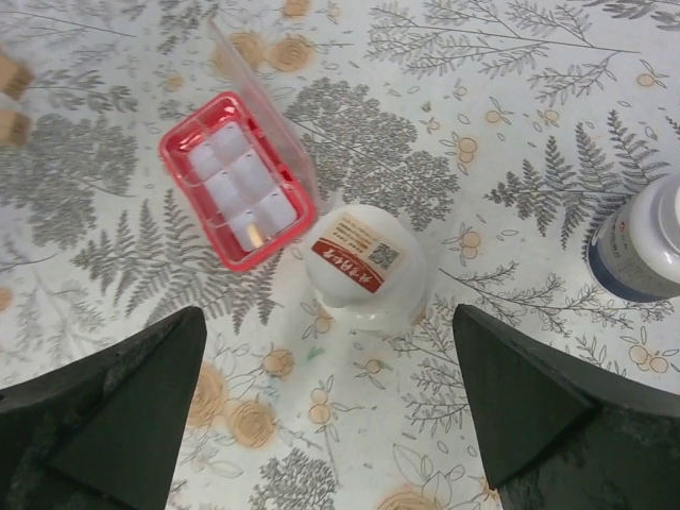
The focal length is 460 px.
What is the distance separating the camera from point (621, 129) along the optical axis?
0.271 meters

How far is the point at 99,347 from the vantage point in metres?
0.305

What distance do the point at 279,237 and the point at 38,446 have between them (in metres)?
0.219

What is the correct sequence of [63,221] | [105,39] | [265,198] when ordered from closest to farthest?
[265,198] → [63,221] → [105,39]

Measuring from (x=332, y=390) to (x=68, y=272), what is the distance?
0.682 feet

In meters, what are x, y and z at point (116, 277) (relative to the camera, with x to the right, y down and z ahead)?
(-0.155, 0.016, 0.314)

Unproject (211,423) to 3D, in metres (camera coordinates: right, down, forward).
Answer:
(-0.079, 0.104, 0.279)

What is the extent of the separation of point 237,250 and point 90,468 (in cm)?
21.9

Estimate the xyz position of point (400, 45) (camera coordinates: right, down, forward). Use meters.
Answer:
(0.040, -0.141, 0.311)

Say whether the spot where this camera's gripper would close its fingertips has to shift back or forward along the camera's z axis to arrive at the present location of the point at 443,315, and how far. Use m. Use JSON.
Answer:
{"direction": "forward", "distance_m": 0.118}

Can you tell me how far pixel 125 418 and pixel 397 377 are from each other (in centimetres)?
19.1

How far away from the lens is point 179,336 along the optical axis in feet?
0.409

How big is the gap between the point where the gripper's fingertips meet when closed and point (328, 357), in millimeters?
132

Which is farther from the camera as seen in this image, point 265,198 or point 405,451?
point 265,198

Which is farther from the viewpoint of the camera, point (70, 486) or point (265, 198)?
point (265, 198)

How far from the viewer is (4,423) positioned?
59 mm

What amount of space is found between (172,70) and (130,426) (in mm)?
314

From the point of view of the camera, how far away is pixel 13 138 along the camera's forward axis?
1.141ft

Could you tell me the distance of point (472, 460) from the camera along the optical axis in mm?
247

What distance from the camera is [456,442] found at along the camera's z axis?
0.251 metres

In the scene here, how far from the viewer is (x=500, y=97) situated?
0.948 ft

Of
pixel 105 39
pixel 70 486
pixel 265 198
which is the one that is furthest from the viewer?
pixel 105 39

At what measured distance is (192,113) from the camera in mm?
309

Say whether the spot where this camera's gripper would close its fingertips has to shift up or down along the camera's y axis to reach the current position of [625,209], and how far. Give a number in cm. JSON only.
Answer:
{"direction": "up", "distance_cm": 4.1}

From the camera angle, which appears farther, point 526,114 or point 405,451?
point 526,114

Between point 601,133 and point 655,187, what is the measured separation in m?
0.090

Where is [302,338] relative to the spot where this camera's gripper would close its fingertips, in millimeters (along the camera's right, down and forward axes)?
(-19, 31, 131)
